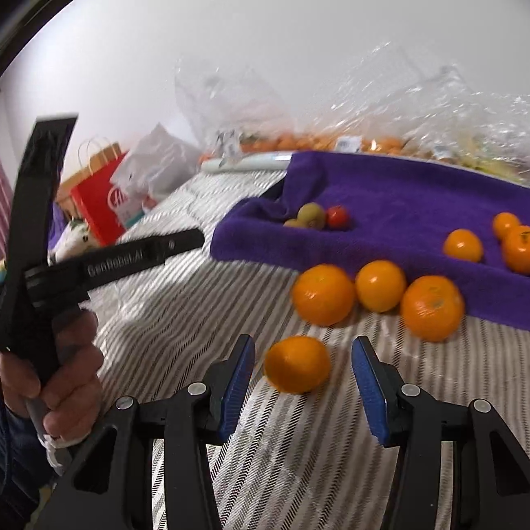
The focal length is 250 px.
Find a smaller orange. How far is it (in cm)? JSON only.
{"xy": [461, 244], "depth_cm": 16.7}
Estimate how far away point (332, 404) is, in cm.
12.6
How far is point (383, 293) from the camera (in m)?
0.15
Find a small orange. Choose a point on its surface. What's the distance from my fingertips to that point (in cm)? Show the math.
Where the fingertips would meet: pixel (305, 346), depth ≈ 12.9 cm
Small orange: pixel (380, 282), depth ≈ 15.4 cm
Ahead = object depth - fingertip depth = 15.4 - 12.9 = 2.5 cm
Right of the fingertips ≈ 4.7 cm
Down from the fingertips ≈ -3.3 cm
Total distance = √(ahead² + right² + down²) = √(2.5² + 4.7² + (-3.3)²) = 6.3 cm
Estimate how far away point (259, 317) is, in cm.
18.1
